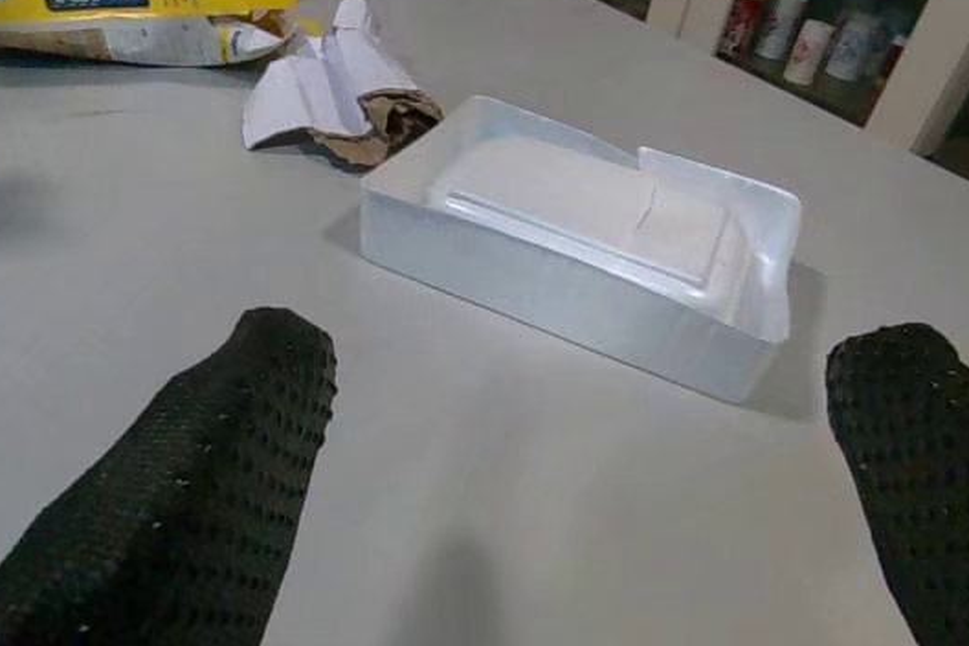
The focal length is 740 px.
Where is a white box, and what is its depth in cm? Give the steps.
Location: (687, 318)
Opposite edges: (394, 158), (788, 309)
Size in the image = sqrt((788 - 394)^2 + (309 - 158)^2) = 422 px
Physical size: about 15.1 cm
Distance = focal length * physical size / size in the image = 740 * 15.1 / 422 = 26.5 cm
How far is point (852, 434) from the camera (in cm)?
9.4
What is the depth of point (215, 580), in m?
0.07
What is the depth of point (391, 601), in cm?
16.8
